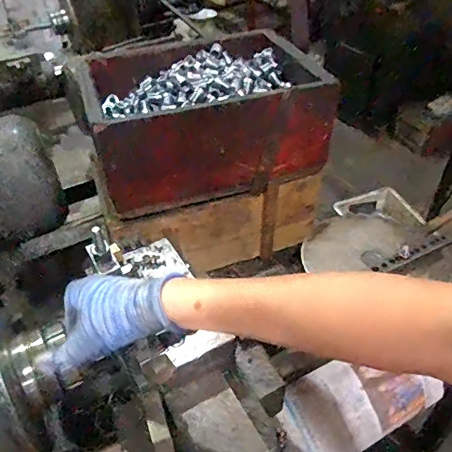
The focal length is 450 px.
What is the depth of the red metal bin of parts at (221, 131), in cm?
71.5
